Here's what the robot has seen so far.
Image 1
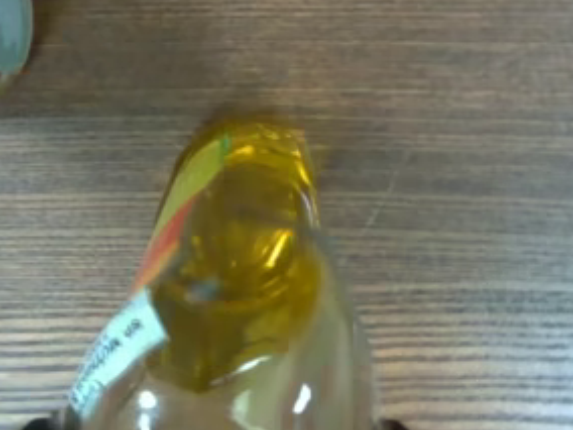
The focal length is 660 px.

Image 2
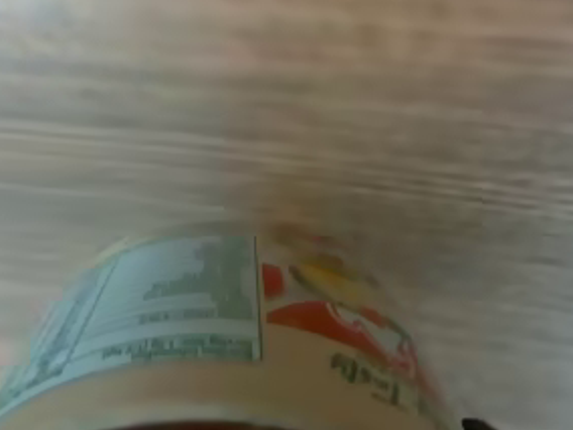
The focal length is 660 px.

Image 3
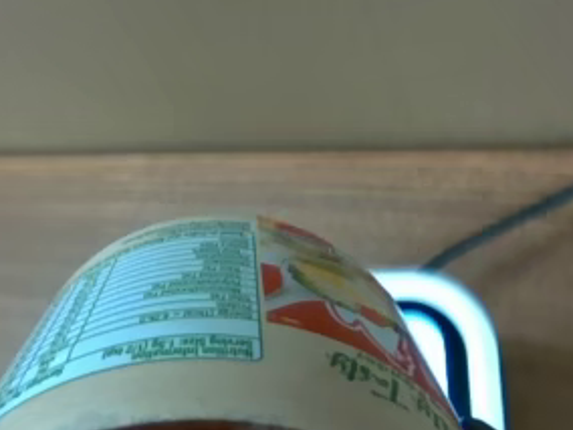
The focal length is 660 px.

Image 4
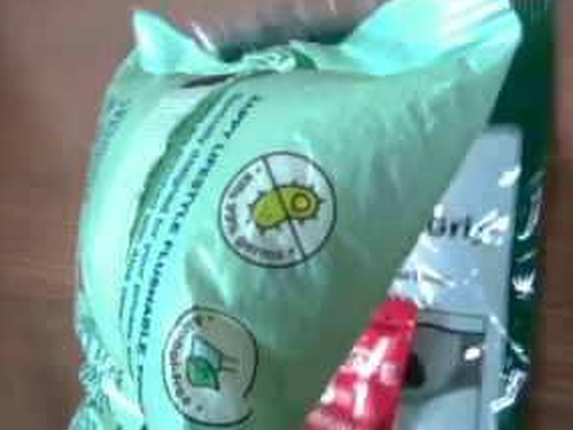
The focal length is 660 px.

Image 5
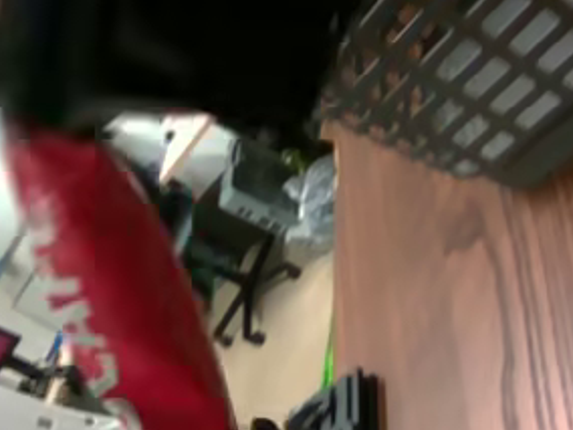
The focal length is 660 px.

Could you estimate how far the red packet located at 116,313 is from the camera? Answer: approximately 71 mm
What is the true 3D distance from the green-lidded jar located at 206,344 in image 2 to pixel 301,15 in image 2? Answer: approximately 76 mm
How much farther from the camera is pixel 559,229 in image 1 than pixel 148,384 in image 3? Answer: 156 mm
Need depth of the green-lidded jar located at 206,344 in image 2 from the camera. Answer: approximately 74 mm
